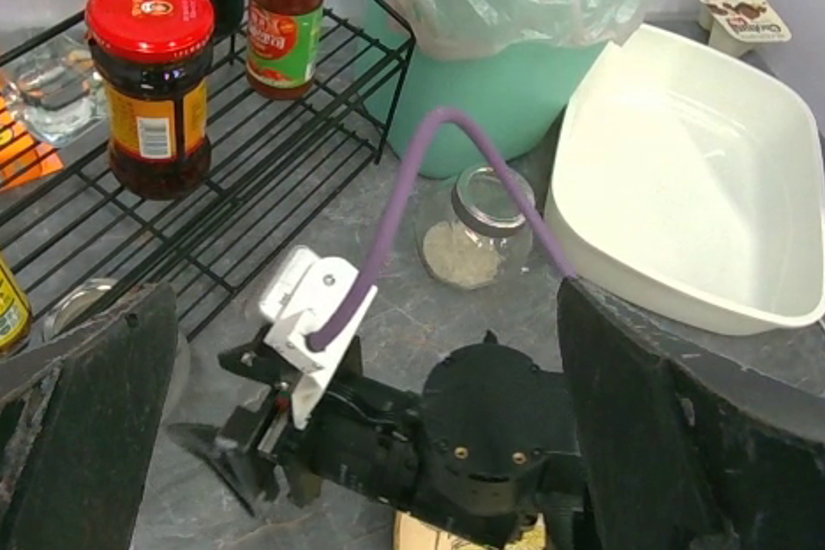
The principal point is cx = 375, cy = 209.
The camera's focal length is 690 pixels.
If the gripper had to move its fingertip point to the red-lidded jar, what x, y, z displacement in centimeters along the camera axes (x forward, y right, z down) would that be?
(21.4, -11.6, -11.8)
